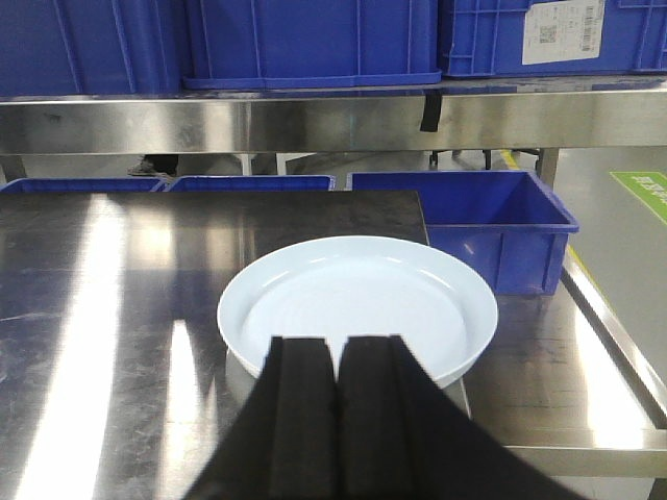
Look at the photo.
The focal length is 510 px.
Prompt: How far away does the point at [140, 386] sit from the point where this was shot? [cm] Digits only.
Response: 30.8

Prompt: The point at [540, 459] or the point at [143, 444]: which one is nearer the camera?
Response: point at [143, 444]

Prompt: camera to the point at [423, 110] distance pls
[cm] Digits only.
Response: 54.1

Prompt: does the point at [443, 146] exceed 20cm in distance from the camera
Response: Yes

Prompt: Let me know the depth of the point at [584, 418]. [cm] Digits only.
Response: 83.3

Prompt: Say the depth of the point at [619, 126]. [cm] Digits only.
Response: 53.8

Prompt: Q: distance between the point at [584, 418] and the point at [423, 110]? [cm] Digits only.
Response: 60.1

